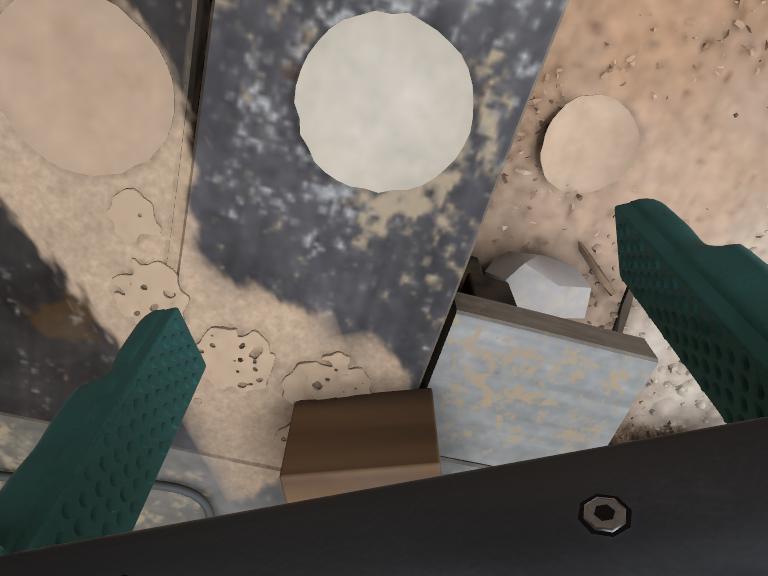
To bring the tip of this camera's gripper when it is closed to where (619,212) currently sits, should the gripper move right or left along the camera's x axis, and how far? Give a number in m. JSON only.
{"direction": "right", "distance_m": 0.052}

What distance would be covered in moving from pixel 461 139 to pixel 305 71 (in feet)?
0.306

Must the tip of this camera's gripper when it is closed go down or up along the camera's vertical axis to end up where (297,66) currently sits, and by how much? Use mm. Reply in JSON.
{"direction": "up", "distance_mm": 121}

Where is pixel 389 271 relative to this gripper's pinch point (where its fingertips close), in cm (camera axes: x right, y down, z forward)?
(0.1, -1.1, 23.0)

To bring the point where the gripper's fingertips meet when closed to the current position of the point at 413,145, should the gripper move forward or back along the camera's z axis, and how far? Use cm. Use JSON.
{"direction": "forward", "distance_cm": 18.9}

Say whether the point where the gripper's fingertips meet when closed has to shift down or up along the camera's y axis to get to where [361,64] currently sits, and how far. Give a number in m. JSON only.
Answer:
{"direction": "up", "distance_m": 0.121}

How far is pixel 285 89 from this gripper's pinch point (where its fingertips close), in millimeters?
215

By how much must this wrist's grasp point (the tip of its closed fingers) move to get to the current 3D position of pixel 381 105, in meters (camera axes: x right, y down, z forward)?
(-0.004, -0.102, 0.179)

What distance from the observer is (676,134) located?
1.936ft

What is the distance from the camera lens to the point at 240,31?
1.031 feet

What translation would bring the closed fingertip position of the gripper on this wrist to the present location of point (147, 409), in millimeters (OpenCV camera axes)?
(-55, 26, -22)

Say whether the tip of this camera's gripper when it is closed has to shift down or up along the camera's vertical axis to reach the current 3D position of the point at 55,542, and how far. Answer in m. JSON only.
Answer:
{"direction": "down", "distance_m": 0.040}

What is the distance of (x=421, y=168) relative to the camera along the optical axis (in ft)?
1.144

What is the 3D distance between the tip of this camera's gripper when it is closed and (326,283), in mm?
238

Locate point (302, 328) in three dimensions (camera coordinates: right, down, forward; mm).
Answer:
(-55, 27, 403)

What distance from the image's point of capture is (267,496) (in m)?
0.482

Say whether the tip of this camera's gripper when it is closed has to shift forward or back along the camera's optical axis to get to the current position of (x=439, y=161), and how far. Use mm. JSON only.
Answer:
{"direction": "forward", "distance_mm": 193}

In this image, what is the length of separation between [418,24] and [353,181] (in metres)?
0.092

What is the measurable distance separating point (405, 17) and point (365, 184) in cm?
9.3

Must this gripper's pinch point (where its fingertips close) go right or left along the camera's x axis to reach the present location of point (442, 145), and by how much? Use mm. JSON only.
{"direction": "right", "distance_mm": 31}
